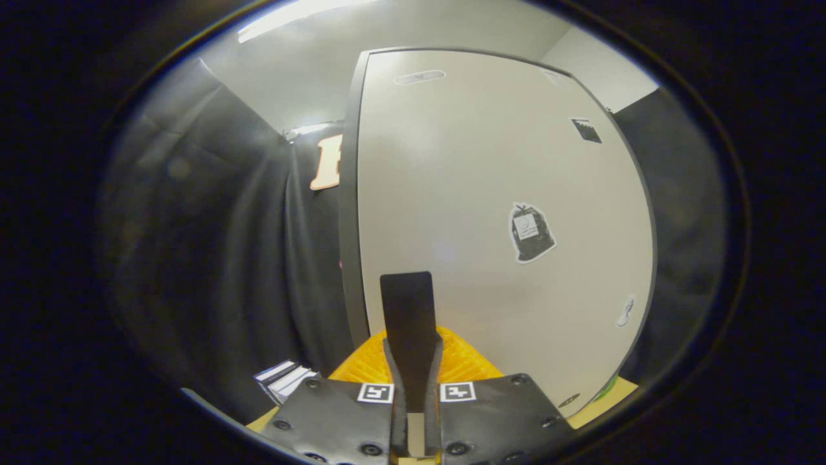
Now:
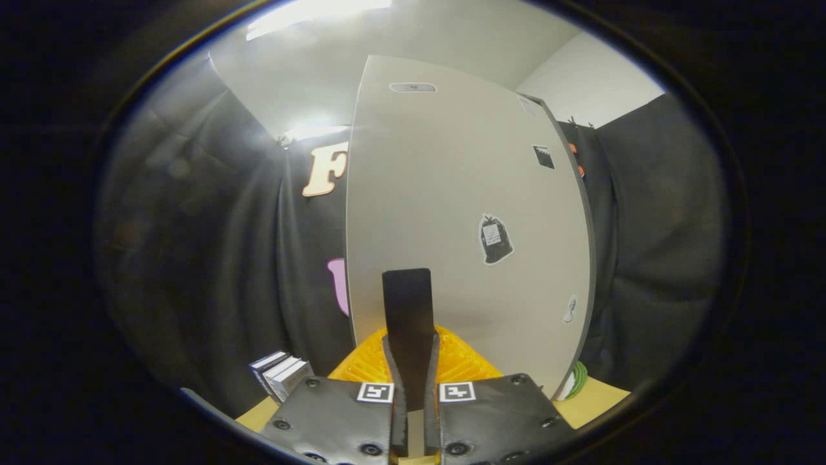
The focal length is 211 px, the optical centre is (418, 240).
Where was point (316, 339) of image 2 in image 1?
[329, 342]
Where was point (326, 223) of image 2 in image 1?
[337, 218]
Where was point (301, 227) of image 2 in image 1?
[310, 223]
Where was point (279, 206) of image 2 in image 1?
[286, 202]
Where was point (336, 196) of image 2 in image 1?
[345, 190]
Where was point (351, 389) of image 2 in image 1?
on the gripper
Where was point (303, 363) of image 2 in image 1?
[313, 373]
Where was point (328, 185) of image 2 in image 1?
[336, 176]
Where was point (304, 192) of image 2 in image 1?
[312, 186]
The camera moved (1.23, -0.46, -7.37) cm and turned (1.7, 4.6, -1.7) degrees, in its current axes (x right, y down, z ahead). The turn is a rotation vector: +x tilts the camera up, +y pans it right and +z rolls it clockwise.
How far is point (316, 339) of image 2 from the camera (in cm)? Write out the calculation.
In image 1: (329, 342)
Lens distortion: too large to triangulate
Depth ≈ 71.9 cm
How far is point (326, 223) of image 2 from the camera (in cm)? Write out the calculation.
In image 1: (337, 218)
Lens distortion: small
Corrected for the turn = (337, 218) rotated by (-1.7, -4.6, 1.7) degrees = (318, 221)
Parallax in x = 318 - 326 = -8 px, too small to triangulate
Depth ≈ 76.2 cm
